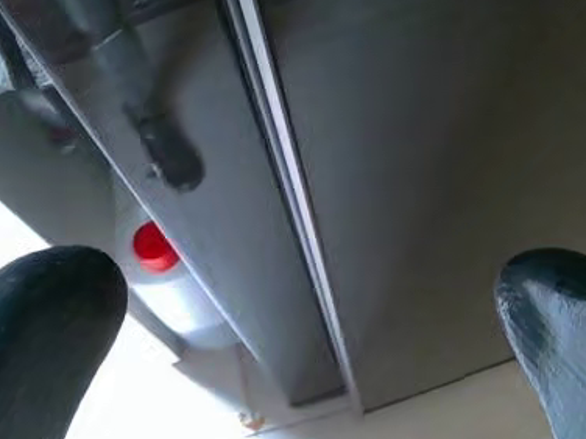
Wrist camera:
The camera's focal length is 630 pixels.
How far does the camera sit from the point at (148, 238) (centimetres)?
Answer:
57.5 centimetres.
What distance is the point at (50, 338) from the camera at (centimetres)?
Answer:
7.8 centimetres.
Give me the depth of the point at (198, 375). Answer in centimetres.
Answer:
80.9 centimetres.
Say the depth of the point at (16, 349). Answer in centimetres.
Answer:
6.9 centimetres.
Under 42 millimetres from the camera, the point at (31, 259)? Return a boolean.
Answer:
False
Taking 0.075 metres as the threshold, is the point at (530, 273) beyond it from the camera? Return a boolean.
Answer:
True
